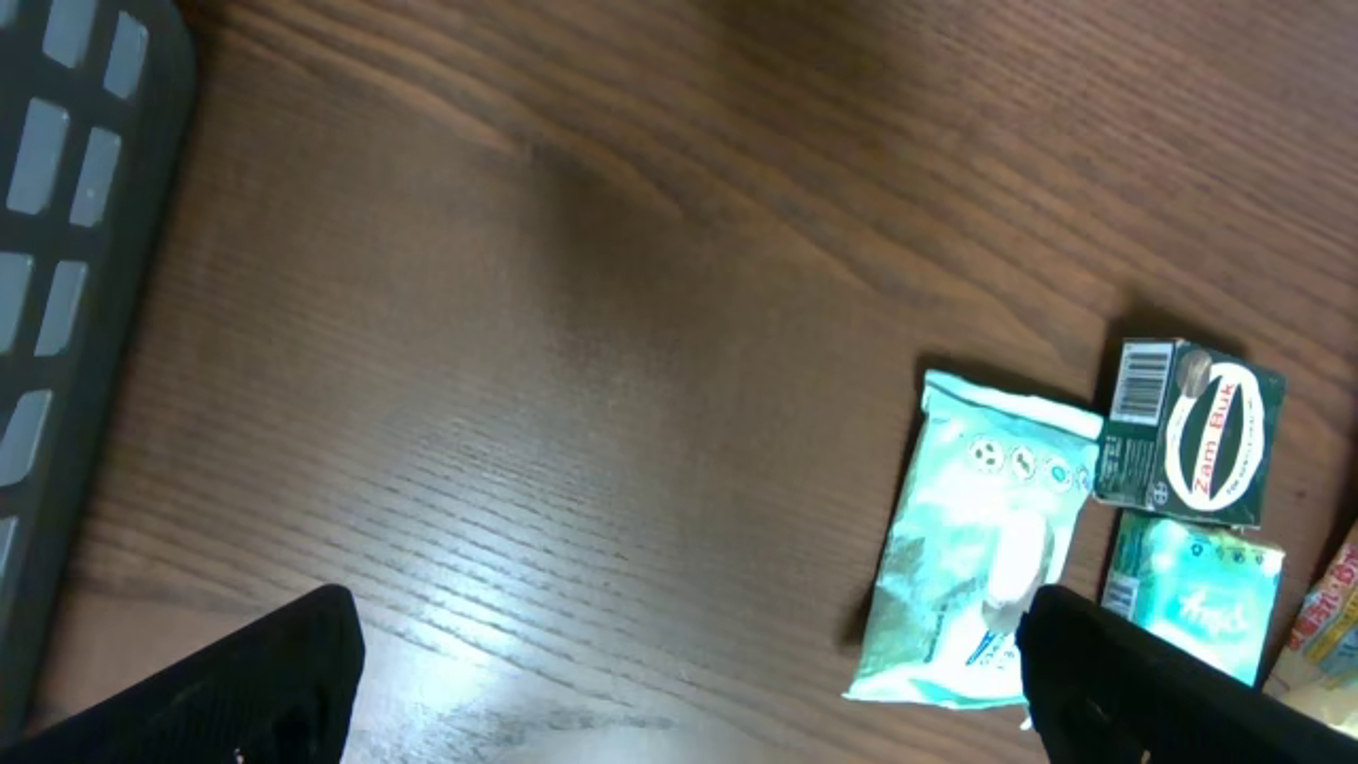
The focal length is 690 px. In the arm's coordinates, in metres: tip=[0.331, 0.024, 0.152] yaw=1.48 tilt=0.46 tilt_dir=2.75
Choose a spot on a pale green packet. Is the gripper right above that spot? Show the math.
Pale green packet: pixel (1006, 453)
Where the gripper would land: (617, 466)
Gap right in the picture: about 0.137 m
Gap up in the picture: about 0.007 m
Picture right, in the arm's axes = (cos(yaw), sin(yaw)) = (cos(1.48), sin(1.48)) = (0.091, 0.996)
Picture up, in the arm's axes = (-sin(yaw), cos(yaw)) = (-0.996, 0.091)
Move = gap right * picture right + gap up * picture up = 0.137 * (0.091, 0.996) + 0.007 * (-0.996, 0.091) = (0.005, 0.137) m
New position = tip + move = (0.331, 0.024) + (0.005, 0.137) = (0.336, 0.161) m
Distance to move = sqrt(0.005^2 + 0.137^2) = 0.137 m
Lined up (within 0.02 m)? 0.137 >= 0.02, so no
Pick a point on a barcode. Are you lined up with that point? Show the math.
Barcode: pixel (1142, 374)
Where the gripper would land: (617, 466)
Gap right in the picture: about 0.197 m
Gap up in the picture: about 0.035 m
Picture right, in the arm's axes = (cos(yaw), sin(yaw)) = (cos(1.48), sin(1.48)) = (0.091, 0.996)
Picture up, in the arm's axes = (-sin(yaw), cos(yaw)) = (-0.996, 0.091)
Move = gap right * picture right + gap up * picture up = 0.197 * (0.091, 0.996) + 0.035 * (-0.996, 0.091) = (-0.017, 0.199) m
New position = tip + move = (0.331, 0.024) + (-0.017, 0.199) = (0.314, 0.223) m
Distance to move = sqrt((-0.017)^2 + 0.199^2) = 0.200 m
Lined up (within 0.02 m)? 0.200 >= 0.02, so no
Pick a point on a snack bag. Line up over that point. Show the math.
Snack bag: pixel (1195, 576)
Where the gripper would land: (617, 466)
Gap right in the picture: about 0.213 m
Gap up in the picture: about -0.040 m
Picture right, in the arm's axes = (cos(yaw), sin(yaw)) = (cos(1.48), sin(1.48)) = (0.091, 0.996)
Picture up, in the arm's axes = (-sin(yaw), cos(yaw)) = (-0.996, 0.091)
Move = gap right * picture right + gap up * picture up = 0.213 * (0.091, 0.996) + (-0.040) * (-0.996, 0.091) = (0.059, 0.209) m
New position = tip + move = (0.331, 0.024) + (0.059, 0.209) = (0.390, 0.233) m
Distance to move = sqrt(0.059^2 + 0.209^2) = 0.217 m
Already lined up (within 0.02 m)? 0.217 >= 0.02, so no
